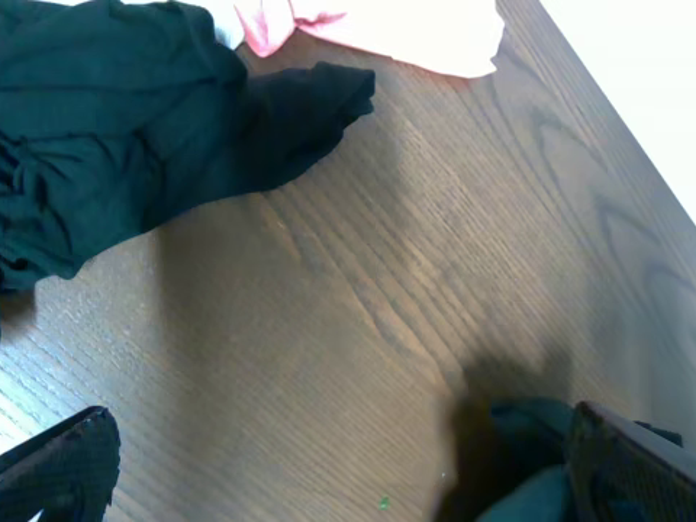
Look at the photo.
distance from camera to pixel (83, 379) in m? That's 0.239 m.
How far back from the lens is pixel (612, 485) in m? Somewhere near 0.076 m.
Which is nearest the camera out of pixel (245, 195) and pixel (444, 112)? pixel (245, 195)
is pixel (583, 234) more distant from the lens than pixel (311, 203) Yes.
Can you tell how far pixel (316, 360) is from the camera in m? I'd say 0.303 m.
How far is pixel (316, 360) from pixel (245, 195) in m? Roughly 0.114 m in a straight line.
